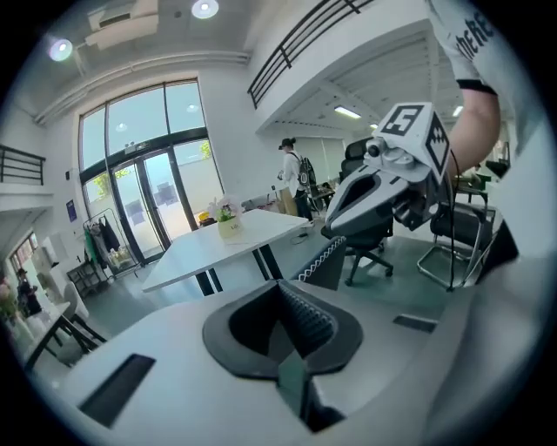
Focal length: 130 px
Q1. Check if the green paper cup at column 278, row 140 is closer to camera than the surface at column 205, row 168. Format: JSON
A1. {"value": null}

